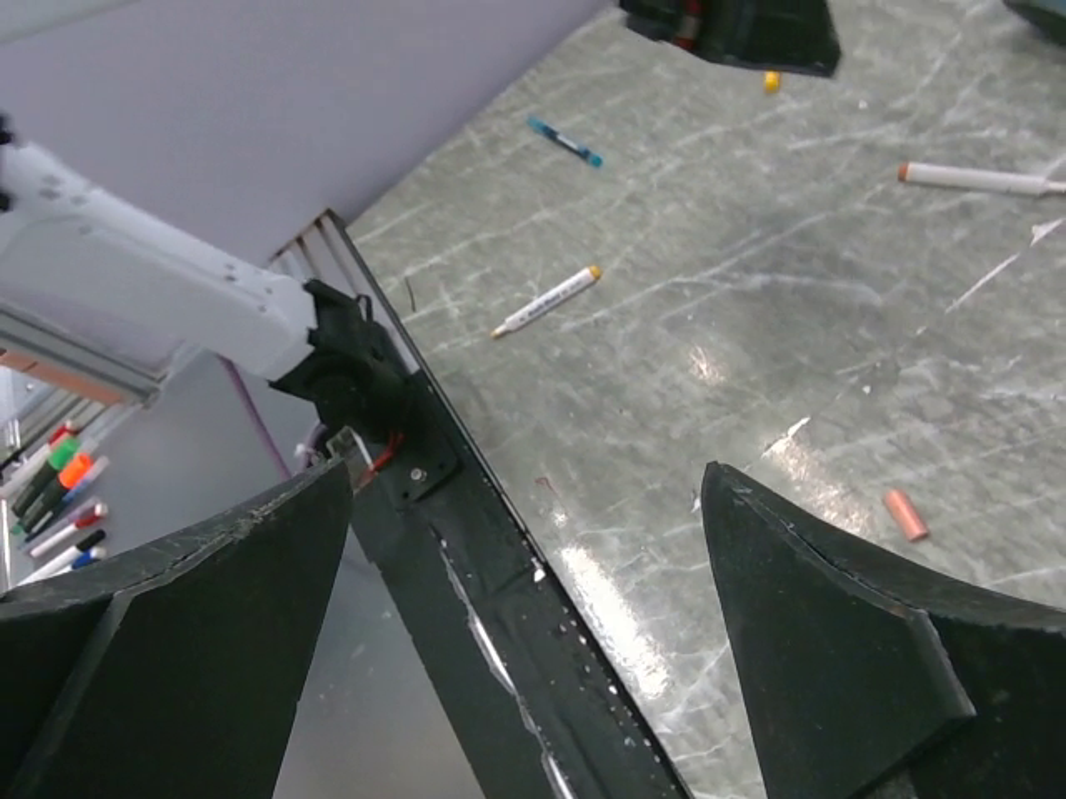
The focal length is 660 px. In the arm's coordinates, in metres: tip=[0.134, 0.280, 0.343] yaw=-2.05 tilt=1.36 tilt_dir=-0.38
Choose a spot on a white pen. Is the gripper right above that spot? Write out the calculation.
White pen: at (572, 287)
Going straight down, the gripper lands at: (751, 636)
Offset right in the image ≈ -0.114 m
Offset up in the image ≈ 0.295 m
Image right, in the arm's axes = (cos(yaw), sin(yaw)) = (cos(-2.05), sin(-2.05)) = (-0.461, -0.887)
Image up, in the arm's axes = (-sin(yaw), cos(yaw)) = (0.887, -0.461)
Move = offset right × image right + offset up × image up = -0.114 × (-0.461, -0.887) + 0.295 × (0.887, -0.461) = (0.314, -0.035) m
Target = tip + move = (0.134, 0.280) + (0.314, -0.035) = (0.448, 0.245) m
Distance to move = √(0.314² + (-0.035)²) = 0.316 m
Lined up (within 0.02 m)? 0.316 ≥ 0.02, so no
